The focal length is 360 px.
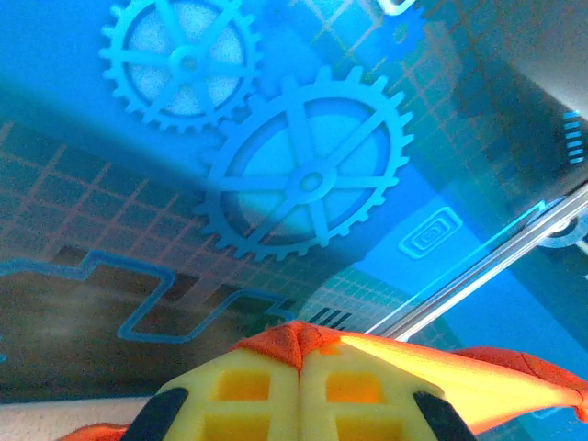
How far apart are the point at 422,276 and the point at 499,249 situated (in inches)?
8.12

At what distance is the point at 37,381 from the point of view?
19.54 inches

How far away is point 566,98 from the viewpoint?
0.52 meters

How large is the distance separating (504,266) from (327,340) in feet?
2.89

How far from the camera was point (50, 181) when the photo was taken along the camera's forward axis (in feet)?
1.01

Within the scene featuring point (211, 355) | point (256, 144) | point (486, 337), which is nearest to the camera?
point (256, 144)

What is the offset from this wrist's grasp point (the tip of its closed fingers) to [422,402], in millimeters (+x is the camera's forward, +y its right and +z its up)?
(-34, 20, 4)

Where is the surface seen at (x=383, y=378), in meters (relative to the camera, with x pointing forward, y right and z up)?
(0.067, 0.017, -0.030)

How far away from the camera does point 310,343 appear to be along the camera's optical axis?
81 millimetres

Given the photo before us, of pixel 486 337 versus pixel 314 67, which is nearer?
pixel 314 67

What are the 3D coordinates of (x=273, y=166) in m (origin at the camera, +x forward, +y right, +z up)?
(0.399, -0.023, 0.059)

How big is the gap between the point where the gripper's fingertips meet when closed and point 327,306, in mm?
628

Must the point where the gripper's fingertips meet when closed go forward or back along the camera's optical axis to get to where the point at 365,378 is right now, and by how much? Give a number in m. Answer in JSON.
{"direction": "back", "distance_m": 0.024}

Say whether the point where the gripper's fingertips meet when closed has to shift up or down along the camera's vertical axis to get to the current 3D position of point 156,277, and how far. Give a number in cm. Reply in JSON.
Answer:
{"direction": "down", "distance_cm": 3.9}

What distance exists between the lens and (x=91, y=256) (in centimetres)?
38.3

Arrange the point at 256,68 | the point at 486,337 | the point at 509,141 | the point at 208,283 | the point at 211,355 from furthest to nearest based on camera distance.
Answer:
the point at 486,337, the point at 211,355, the point at 509,141, the point at 208,283, the point at 256,68

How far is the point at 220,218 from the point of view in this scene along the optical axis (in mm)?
423

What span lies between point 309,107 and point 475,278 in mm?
675

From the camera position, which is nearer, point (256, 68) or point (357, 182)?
point (256, 68)

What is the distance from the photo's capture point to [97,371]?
0.54m

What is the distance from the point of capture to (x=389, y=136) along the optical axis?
17.24 inches

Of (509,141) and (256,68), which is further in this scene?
(509,141)

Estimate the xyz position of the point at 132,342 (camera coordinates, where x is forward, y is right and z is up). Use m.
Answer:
(0.523, -0.237, -0.180)

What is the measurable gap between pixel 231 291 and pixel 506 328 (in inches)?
24.88

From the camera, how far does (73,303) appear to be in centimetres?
42.0

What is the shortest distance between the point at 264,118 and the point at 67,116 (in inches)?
6.54

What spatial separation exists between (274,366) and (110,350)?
54.0 cm
